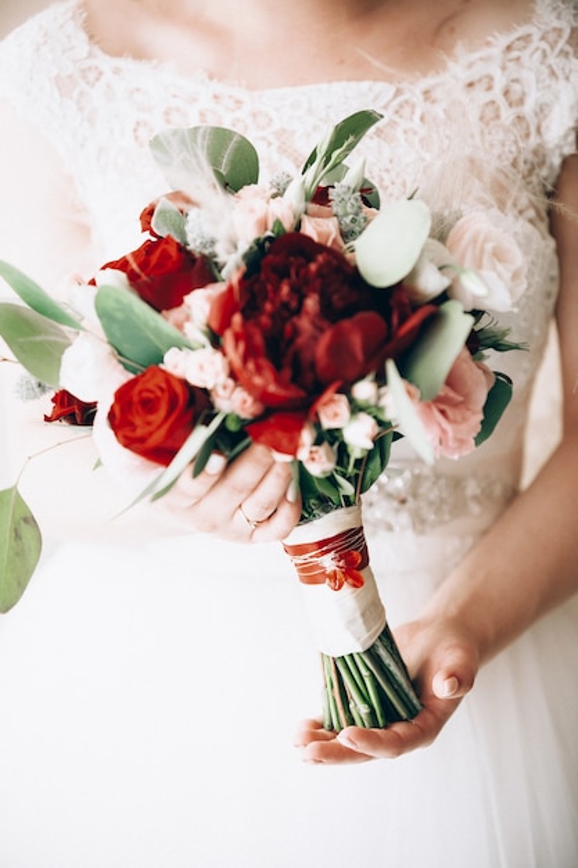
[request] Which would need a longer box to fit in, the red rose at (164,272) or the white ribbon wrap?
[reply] the white ribbon wrap
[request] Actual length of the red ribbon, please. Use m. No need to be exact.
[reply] around 0.05 m
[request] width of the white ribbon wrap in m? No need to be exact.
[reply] around 0.05 m
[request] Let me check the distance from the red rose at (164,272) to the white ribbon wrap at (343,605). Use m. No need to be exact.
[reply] around 0.26 m
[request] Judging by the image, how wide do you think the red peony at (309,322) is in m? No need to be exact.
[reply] around 0.12 m
